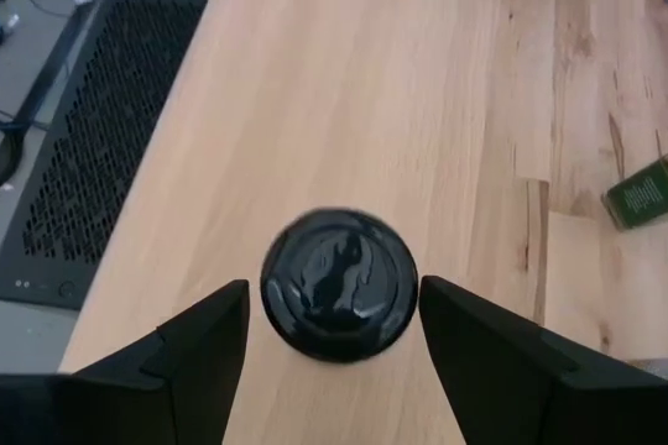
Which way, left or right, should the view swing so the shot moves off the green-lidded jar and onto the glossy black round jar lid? Left
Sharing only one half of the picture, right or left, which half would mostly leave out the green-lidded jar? Left
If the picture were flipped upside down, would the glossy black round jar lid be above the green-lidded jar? Yes
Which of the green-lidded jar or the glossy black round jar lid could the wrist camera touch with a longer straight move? The green-lidded jar
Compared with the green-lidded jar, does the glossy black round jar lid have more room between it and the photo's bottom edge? No
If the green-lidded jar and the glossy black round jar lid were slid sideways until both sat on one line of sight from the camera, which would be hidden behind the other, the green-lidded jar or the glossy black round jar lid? The green-lidded jar
